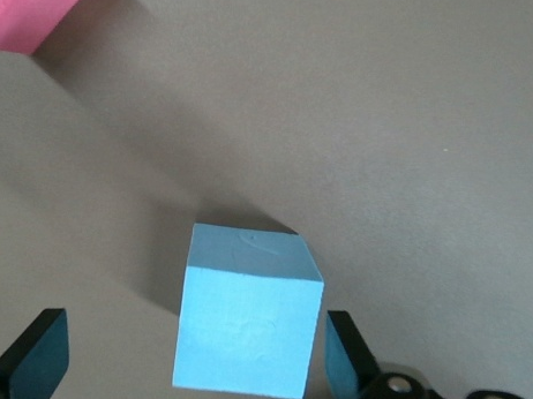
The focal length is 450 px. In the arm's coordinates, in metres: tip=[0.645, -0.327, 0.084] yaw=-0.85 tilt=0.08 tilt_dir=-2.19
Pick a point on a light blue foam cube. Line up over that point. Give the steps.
Light blue foam cube: at (248, 309)
Going straight down, the gripper lands at: (198, 299)
Offset right in the image ≈ 0.022 m
Offset up in the image ≈ -0.006 m
Image right, in the arm's axes = (cos(yaw), sin(yaw)) = (cos(-0.85), sin(-0.85)) = (0.660, -0.751)
Image up, in the arm's axes = (-sin(yaw), cos(yaw)) = (0.751, 0.660)
Move = offset right × image right + offset up × image up = 0.022 × (0.660, -0.751) + (-0.006) × (0.751, 0.660) = (0.010, -0.020) m
Target = tip + move = (0.645, -0.327) + (0.010, -0.020) = (0.655, -0.347) m
Distance to move = √(0.010² + (-0.020)²) = 0.022 m
Lined up before moving (within 0.02 m)? 0.022 ≥ 0.02, so no
